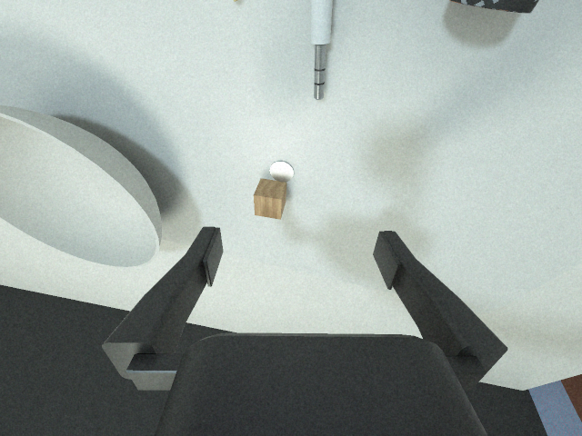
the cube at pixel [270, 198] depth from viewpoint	20.3 centimetres
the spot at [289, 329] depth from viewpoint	45.7 centimetres
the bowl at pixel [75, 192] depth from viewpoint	26.9 centimetres
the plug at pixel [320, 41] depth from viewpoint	13.4 centimetres
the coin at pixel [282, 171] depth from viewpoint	20.9 centimetres
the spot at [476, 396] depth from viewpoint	46.2 centimetres
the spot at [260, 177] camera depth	22.0 centimetres
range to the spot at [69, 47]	17.0 centimetres
